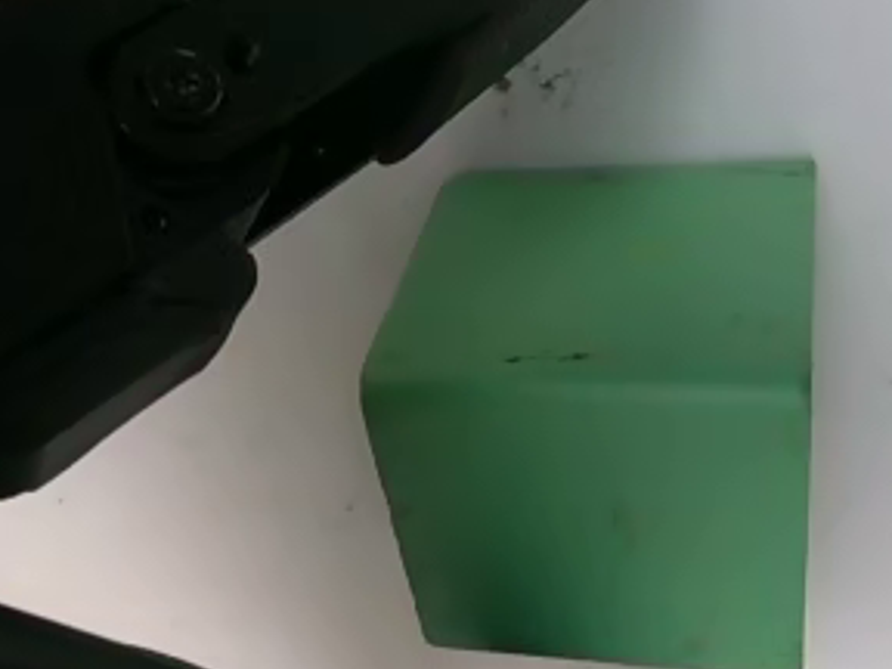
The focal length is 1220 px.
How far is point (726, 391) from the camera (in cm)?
12.8
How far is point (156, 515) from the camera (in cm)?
24.7
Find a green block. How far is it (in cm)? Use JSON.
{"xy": [611, 410], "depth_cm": 13.4}
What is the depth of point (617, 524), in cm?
14.5
